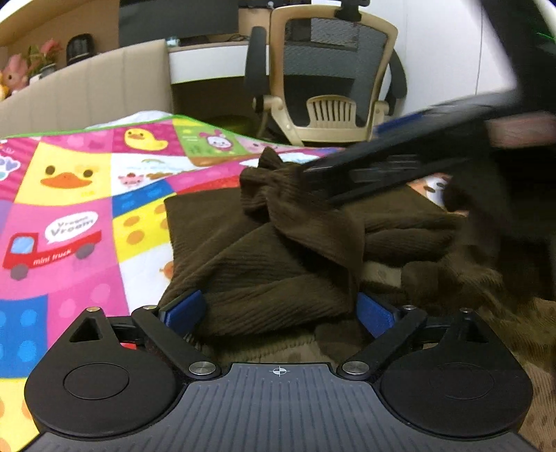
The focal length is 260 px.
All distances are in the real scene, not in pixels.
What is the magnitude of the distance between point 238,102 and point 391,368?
146.1cm

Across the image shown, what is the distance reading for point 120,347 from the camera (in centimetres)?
6.1

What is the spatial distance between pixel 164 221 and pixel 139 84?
37.34 inches

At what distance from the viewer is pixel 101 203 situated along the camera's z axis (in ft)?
1.05

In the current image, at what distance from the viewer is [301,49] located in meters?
0.71

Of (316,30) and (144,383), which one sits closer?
(144,383)

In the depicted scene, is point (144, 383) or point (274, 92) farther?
point (274, 92)

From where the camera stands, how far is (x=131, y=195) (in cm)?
33.0

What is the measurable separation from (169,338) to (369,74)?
1027mm

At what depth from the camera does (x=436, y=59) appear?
0.63 meters

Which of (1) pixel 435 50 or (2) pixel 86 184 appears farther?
(1) pixel 435 50

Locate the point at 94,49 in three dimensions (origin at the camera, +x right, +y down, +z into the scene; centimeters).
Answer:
(-111.2, -107.6, 93.9)

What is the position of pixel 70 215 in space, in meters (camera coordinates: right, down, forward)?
(-0.306, -0.023, 0.283)

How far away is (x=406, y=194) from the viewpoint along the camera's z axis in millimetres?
301

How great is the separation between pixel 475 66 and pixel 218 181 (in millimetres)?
802

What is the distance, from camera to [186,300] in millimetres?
110

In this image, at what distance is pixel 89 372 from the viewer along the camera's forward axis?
48 millimetres
